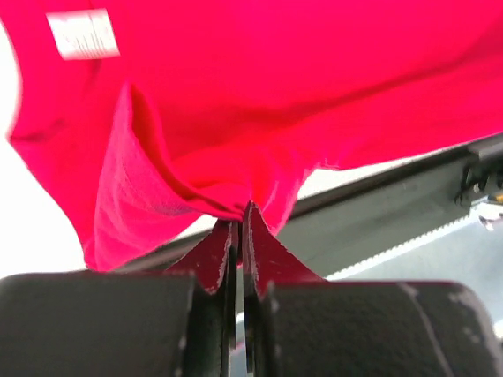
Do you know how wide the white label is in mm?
40
